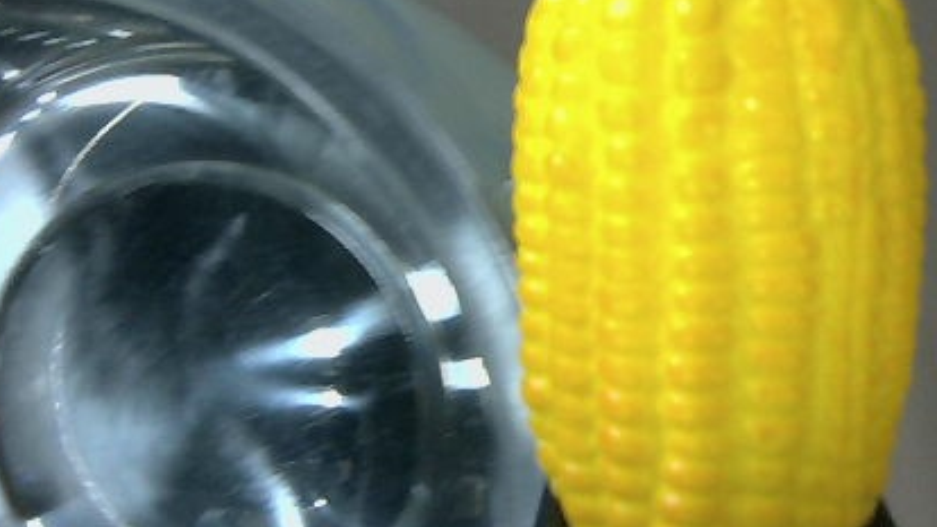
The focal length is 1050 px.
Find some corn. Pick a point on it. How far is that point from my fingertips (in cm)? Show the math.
Where the fingertips would meet: pixel (702, 512), depth ~ 16.0 cm
Corn: pixel (718, 102), depth ~ 11.2 cm
Ahead = object depth - fingertip depth = 11.2 - 16.0 = -4.8 cm
Right of the fingertips ~ -0.2 cm
Down from the fingertips ~ -6.1 cm
Straight-line distance = sqrt(ahead**2 + right**2 + down**2) = sqrt((-4.8)**2 + (-0.2)**2 + (-6.1)**2) = 7.8 cm
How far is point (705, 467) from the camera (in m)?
0.115
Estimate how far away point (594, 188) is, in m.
0.117
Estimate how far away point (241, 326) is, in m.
0.286
